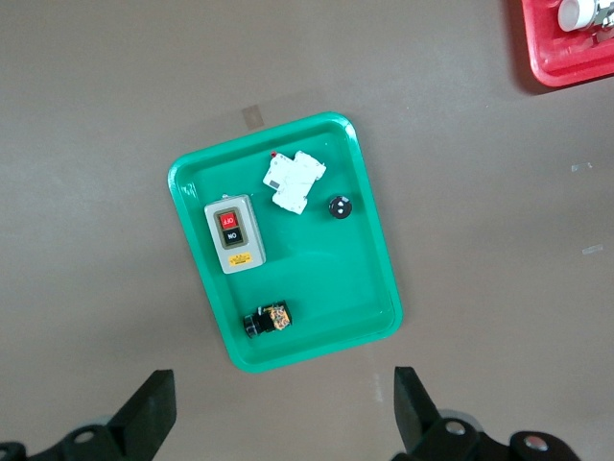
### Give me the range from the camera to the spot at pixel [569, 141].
Somewhere near 52.4 cm.

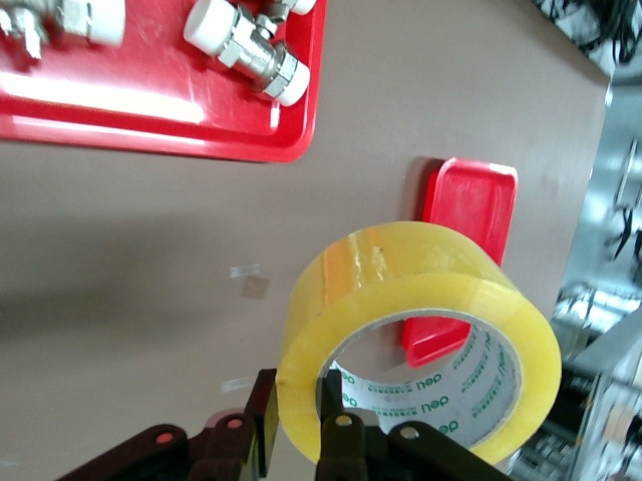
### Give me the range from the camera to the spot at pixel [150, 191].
Somewhere near 32.5 cm.

